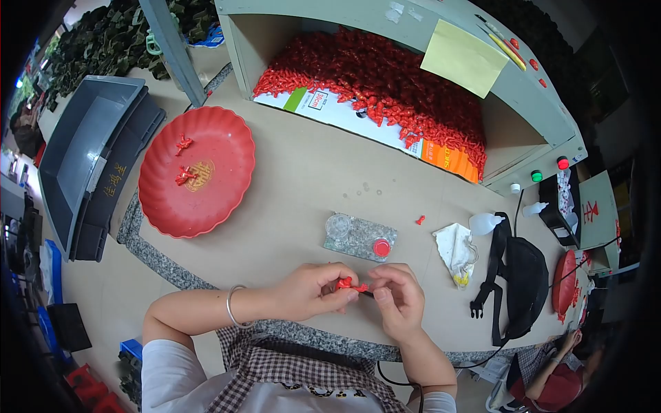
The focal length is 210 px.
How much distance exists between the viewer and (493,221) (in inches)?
12.61

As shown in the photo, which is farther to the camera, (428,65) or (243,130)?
(243,130)

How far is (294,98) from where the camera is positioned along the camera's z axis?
0.406 m

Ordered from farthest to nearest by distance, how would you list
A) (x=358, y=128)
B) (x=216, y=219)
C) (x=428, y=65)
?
(x=358, y=128) → (x=216, y=219) → (x=428, y=65)

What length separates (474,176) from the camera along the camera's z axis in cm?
40.3

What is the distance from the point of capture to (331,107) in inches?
16.14

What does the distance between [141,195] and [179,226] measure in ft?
0.379

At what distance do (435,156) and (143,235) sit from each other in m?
0.658

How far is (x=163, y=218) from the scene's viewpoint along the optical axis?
310 millimetres

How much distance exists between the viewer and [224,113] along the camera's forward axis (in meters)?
0.353

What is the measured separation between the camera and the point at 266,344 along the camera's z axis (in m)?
0.368

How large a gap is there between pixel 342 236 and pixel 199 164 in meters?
0.304

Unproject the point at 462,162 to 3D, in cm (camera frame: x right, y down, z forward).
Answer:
(32.2, -7.9, 41.0)

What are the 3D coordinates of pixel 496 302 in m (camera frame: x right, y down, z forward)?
(0.417, 0.255, 0.331)

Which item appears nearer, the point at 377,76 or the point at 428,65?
the point at 428,65

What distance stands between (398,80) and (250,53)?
32.9 centimetres

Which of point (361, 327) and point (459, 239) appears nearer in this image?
point (361, 327)

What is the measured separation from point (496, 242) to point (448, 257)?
6.14 inches

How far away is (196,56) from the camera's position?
0.461 m

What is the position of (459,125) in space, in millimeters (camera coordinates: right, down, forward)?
(336, -177, 425)

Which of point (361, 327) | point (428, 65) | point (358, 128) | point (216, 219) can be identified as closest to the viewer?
point (428, 65)

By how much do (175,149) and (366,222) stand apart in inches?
16.36

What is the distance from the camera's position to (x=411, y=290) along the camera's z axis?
22.4cm
